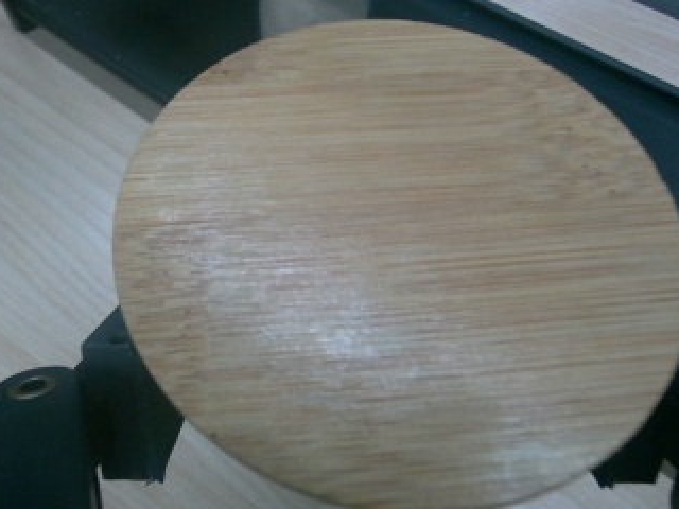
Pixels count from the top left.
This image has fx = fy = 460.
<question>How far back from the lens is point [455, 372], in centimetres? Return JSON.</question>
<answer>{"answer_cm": 6.0}</answer>
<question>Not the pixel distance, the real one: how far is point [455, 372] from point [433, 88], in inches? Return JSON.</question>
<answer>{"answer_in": 1.8}</answer>
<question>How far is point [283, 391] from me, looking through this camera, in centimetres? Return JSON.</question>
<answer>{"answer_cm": 5.7}</answer>
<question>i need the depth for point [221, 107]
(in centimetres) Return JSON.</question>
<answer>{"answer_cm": 7.4}</answer>
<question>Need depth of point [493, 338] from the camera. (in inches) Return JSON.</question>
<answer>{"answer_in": 2.4}</answer>
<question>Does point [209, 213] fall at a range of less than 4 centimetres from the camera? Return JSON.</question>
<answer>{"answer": false}</answer>
